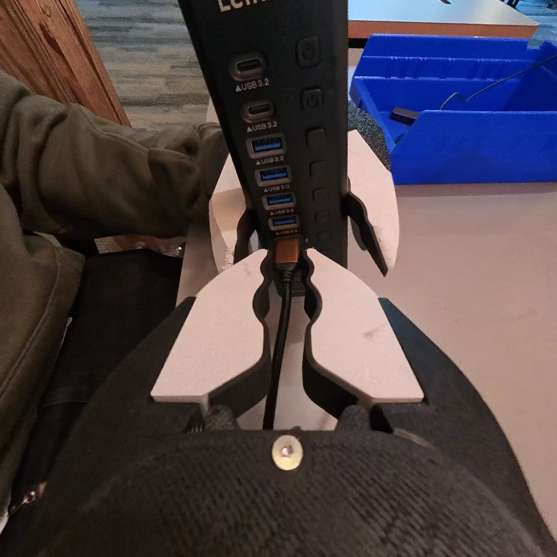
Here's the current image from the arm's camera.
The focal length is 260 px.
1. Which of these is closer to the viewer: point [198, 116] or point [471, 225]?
Pretty sure it's point [471, 225].
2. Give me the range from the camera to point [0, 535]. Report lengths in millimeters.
It's about 188 millimeters away.
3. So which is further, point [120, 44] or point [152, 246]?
Point [120, 44], by depth.
